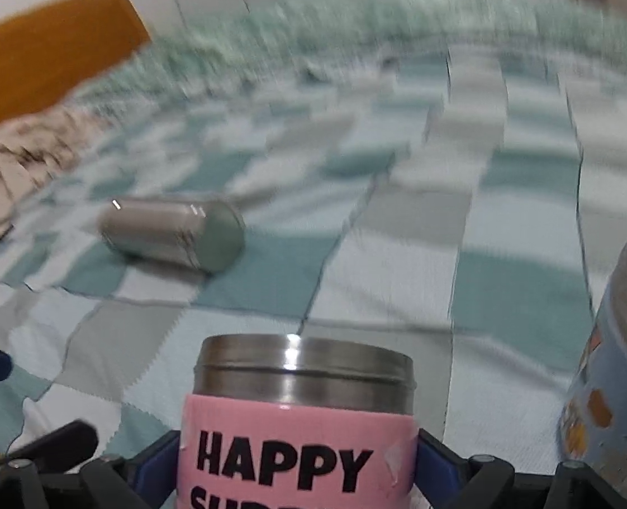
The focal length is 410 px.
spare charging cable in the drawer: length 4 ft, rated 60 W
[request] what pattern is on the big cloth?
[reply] It has a patchwork of teal, grey and white checks.
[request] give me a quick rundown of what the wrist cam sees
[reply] The gripper's dark fingers are around a pink container with a metal rim, over a checked cloth that looks like a bedspread. A silvery cylinder lies on its side further back, and a light blue patterned object is partly in view at the right edge. Something orange-brown and some bunched beige fabric are at the upper left.
[request] I'm trying to tell which is farther from the camera, the steel cup located at x=174, y=239 or the point at x=139, y=172.
[reply] The point at x=139, y=172
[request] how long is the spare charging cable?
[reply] 4 ft
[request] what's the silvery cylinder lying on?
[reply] the checked cloth
[request] Given 0.036 meters, is the pink cup located at x=299, y=437 nearer the camera than that? Answer yes or no.
[reply] No
